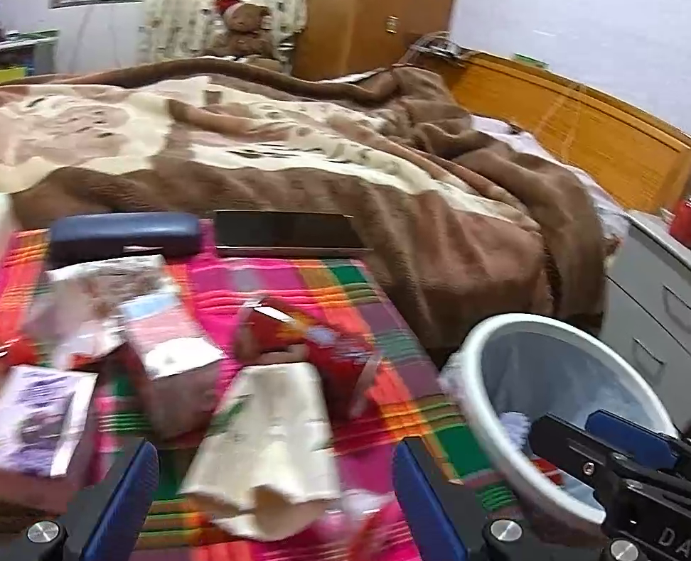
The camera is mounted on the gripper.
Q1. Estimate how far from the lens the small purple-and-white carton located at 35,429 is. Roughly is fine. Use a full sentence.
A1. The depth of the small purple-and-white carton located at 35,429 is 157 millimetres.

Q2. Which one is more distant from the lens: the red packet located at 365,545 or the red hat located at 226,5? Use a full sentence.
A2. Of the red packet located at 365,545 and the red hat located at 226,5, the camera is farther from the red hat.

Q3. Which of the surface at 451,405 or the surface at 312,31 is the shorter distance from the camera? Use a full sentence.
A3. Between the surface at 312,31 and the surface at 451,405, the nearer to the camera turns out to be the surface at 451,405.

